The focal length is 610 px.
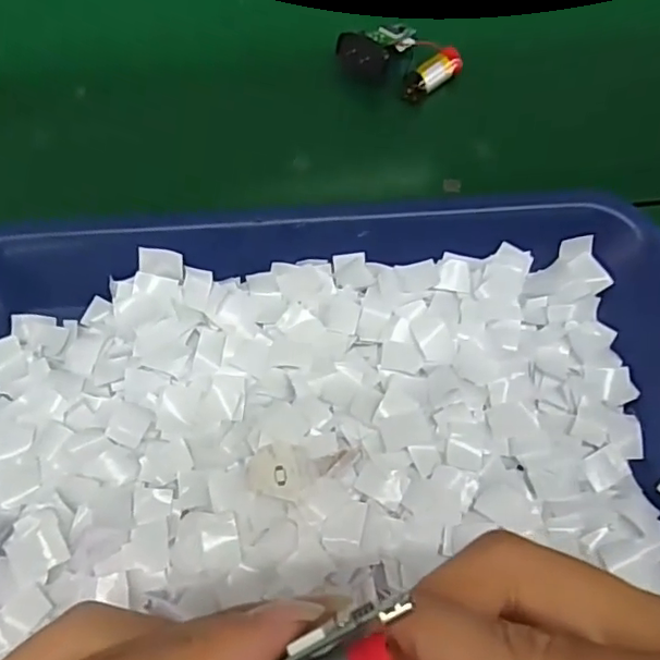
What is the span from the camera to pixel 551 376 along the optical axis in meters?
0.274

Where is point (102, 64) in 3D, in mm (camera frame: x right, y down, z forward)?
(-154, -180, 415)

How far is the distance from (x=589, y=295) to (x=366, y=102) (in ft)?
0.585

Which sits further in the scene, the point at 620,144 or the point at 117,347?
the point at 620,144

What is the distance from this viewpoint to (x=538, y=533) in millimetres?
249

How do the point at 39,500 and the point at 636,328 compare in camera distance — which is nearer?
the point at 39,500

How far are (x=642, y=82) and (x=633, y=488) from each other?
1.299 feet

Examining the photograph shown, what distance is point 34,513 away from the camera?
0.240 metres

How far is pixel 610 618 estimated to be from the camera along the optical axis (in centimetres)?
13.7

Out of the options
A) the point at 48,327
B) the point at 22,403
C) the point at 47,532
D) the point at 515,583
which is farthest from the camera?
the point at 48,327

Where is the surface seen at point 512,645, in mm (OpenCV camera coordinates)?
(36, 63, 122)

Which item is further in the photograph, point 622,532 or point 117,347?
point 117,347

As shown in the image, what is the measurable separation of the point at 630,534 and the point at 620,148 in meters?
0.402

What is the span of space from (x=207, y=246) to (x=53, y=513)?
12.8cm

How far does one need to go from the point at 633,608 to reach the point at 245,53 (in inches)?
17.61

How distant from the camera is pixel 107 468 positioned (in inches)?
9.88

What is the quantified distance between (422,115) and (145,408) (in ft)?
0.786

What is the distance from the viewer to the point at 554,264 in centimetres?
30.1

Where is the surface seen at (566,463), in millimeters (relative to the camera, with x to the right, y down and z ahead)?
(102, 57, 263)

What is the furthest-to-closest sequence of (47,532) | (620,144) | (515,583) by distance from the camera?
(620,144) > (47,532) > (515,583)

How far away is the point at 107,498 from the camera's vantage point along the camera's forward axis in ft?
0.807

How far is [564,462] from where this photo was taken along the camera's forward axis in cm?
26.3

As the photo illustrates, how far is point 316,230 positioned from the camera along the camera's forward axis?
285mm
